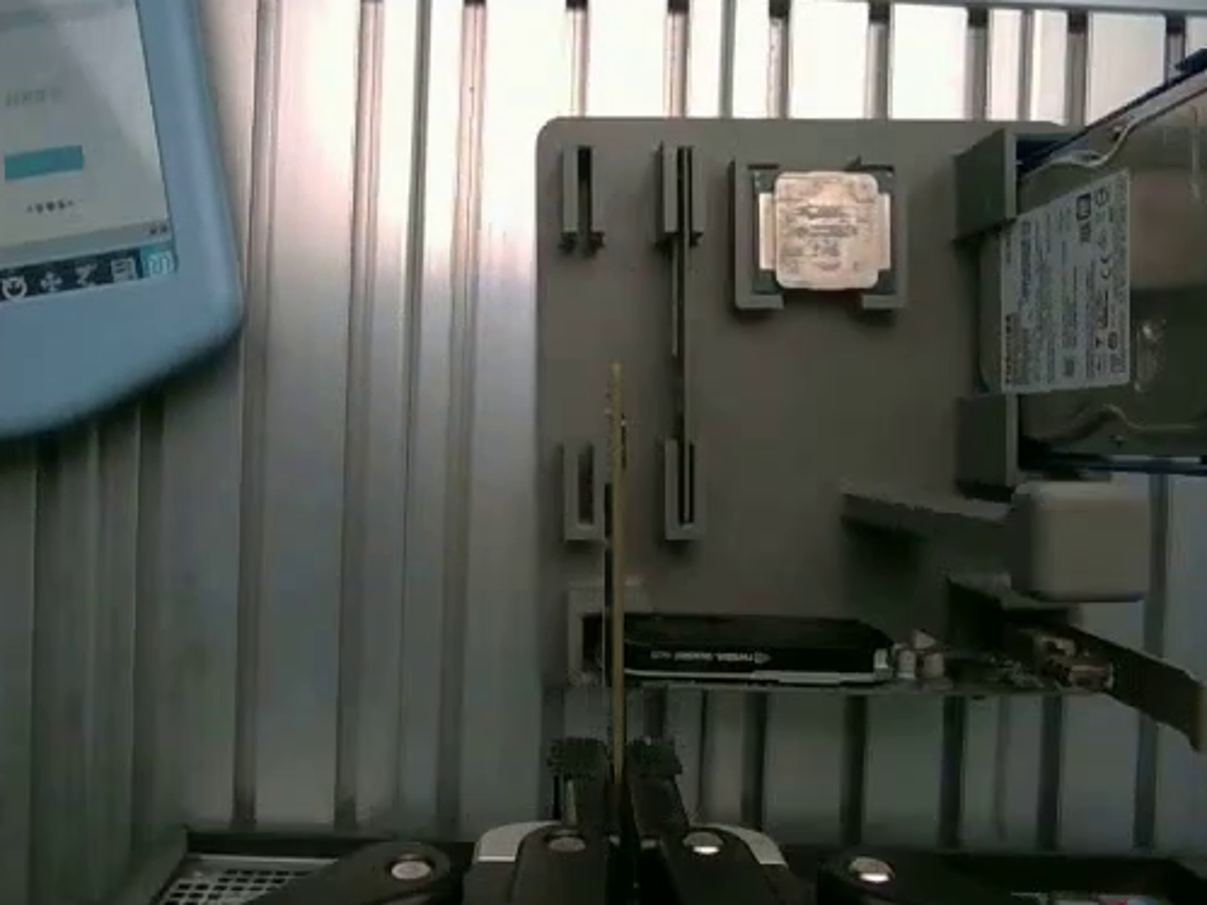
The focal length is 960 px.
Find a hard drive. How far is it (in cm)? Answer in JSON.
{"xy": [1135, 284], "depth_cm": 26.7}
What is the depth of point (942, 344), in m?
0.365
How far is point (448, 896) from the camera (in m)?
0.095
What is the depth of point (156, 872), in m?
0.342
